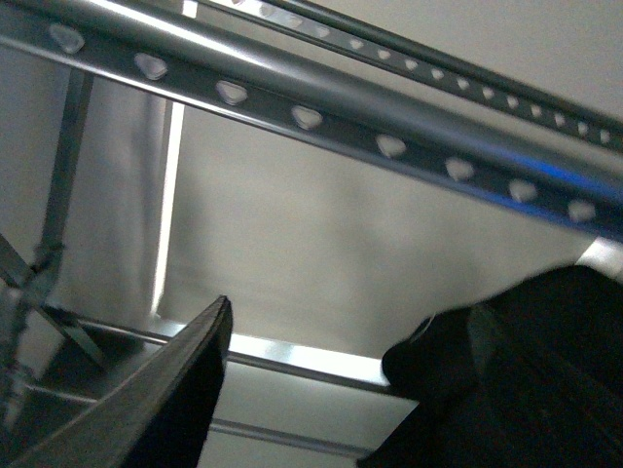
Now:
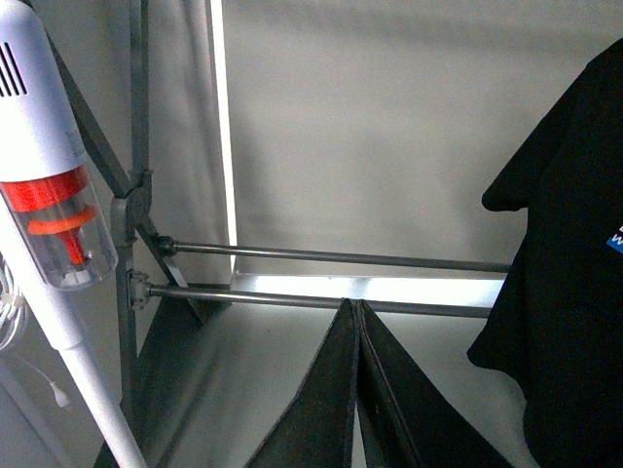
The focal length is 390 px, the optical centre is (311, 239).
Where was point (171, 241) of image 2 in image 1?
[75, 316]
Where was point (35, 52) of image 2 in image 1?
out of view
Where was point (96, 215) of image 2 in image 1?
out of view
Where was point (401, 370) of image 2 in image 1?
on the gripper
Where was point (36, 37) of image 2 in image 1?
out of view
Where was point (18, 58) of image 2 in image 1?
out of view
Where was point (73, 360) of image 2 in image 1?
out of view
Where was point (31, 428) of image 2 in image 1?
out of view
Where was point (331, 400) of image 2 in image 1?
on the gripper
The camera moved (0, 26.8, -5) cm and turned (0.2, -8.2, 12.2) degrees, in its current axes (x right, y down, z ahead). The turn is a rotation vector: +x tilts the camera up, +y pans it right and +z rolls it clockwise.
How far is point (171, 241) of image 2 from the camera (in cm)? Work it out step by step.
Same point in image 1: (75, 316)
Lens distortion: small
Corrected for the turn = (75, 316) rotated by (-0.2, 8.2, -12.2) degrees = (165, 351)
Parallax in y = 351 − 241 = 110 px
Pixels from centre = 351 − 239 = 112 px
Depth = (focal length × move down − pixels from centre × move ahead) / parallax = (390 × 26.8 − 112 × (-5)) / 110 = (10452 − (-560)) / 110 = 11012 / 110 = 100.1 cm
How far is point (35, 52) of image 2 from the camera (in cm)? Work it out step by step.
Same point in image 1: out of view, so can't triangulate
Estimated depth ≈ 37.5 cm
